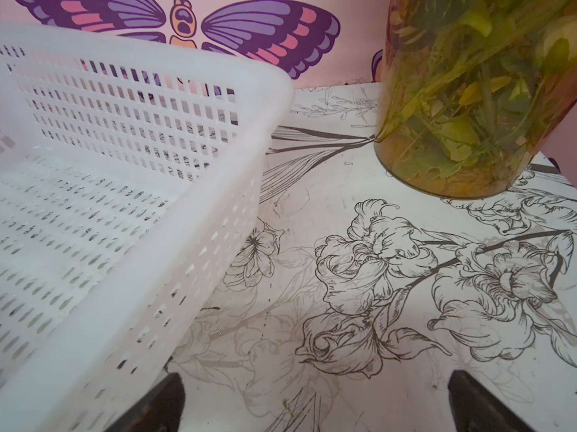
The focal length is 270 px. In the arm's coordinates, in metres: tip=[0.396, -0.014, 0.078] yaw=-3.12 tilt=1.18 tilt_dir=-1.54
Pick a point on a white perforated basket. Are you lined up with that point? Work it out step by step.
White perforated basket: at (104, 138)
Spot straight below the gripper: (321, 422)
Error right in the image ≈ -0.203 m
Error up in the image ≈ 0.206 m
Image right, in the arm's axes = (cos(yaw), sin(yaw)) = (cos(-3.12), sin(-3.12)) = (-1.000, -0.022)
Image up, in the arm's axes = (-sin(yaw), cos(yaw)) = (0.022, -1.000)
Move = error right × image right + error up × image up = -0.203 × (-1.000, -0.022) + 0.206 × (0.022, -1.000) = (0.208, -0.202) m
Target = tip + move = (0.396, -0.014) + (0.208, -0.202) = (0.604, -0.216) m
Length of the move = √(0.208² + (-0.202)²) = 0.290 m
Lined up (within 0.02 m)? 0.290 ≥ 0.02, so no
